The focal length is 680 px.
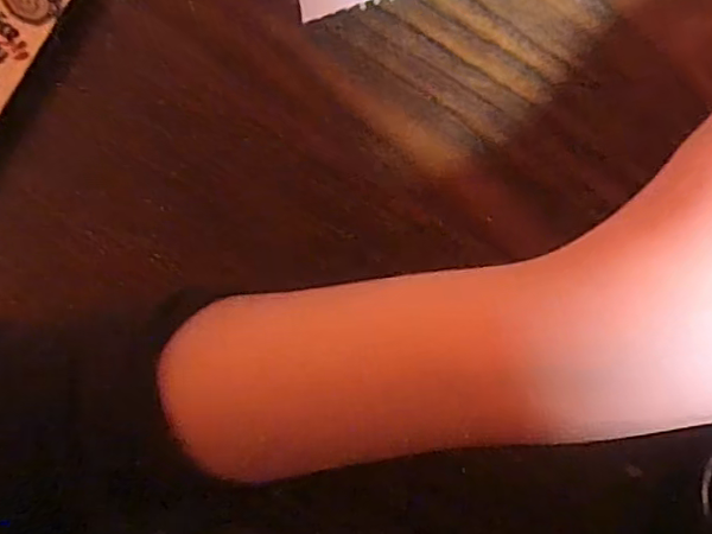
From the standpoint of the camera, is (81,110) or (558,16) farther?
(81,110)

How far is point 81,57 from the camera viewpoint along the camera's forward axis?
0.239m

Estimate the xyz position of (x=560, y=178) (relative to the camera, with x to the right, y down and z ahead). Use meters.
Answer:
(0.067, -0.029, 0.223)

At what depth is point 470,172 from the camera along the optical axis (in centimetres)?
22.3

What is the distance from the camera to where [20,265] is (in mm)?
268

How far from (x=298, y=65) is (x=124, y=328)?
153 mm

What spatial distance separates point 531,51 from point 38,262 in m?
0.205

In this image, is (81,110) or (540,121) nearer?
(540,121)

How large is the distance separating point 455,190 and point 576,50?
0.193ft

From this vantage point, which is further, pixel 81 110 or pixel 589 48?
pixel 81 110

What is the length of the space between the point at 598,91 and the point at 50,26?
0.611 feet

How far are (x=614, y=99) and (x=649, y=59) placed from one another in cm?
1.6

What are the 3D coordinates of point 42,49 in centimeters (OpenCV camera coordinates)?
(-11.1, -7.7, 23.3)

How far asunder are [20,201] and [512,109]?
0.182m

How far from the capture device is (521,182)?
22.3 cm

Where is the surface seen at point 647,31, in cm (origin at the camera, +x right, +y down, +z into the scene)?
(9.2, -7.5, 21.5)

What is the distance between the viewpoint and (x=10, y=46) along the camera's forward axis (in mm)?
231

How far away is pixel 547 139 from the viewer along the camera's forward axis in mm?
222

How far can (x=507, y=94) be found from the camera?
0.726 feet

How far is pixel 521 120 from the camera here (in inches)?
8.71

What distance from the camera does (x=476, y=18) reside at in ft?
0.728
